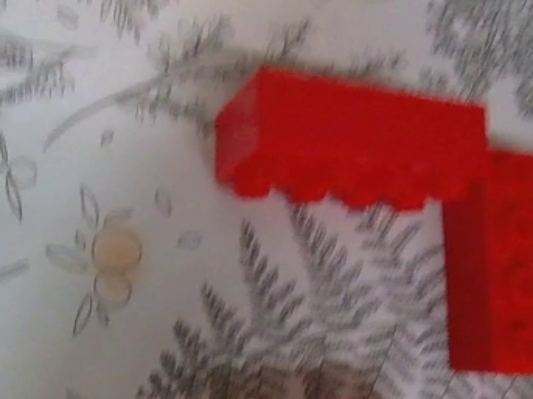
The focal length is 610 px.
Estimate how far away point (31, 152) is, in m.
0.152
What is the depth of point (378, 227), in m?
0.177
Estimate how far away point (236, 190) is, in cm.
16.1
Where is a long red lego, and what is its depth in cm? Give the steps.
Pixel: (310, 137)
Endpoints: (217, 127), (484, 157)
Apparent span = sqrt((484 - 217)^2 + (157 - 127)^2) = 269 px
Physical span ≈ 6.8 cm
Depth = focal length * physical span / apparent span = 610 * 6.8 / 269 = 15.4 cm
